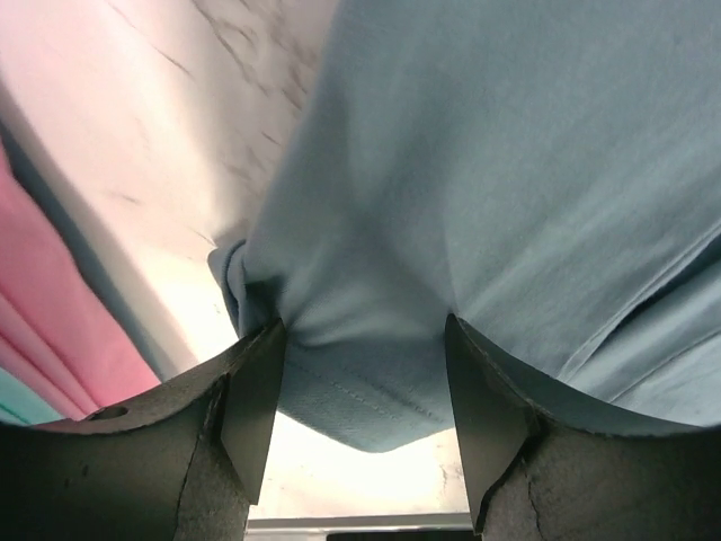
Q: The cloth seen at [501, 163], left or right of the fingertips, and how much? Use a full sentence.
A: Laterally, the cloth seen at [501, 163] lies away from the gripper tips by 3.8 cm to the right.
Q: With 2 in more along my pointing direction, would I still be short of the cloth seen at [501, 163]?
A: No.
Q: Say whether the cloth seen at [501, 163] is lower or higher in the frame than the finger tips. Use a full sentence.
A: The cloth seen at [501, 163] is higher in the frame.
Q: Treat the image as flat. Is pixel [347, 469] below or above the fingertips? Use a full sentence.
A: Pixel [347, 469] appears below the fingertips in the image.
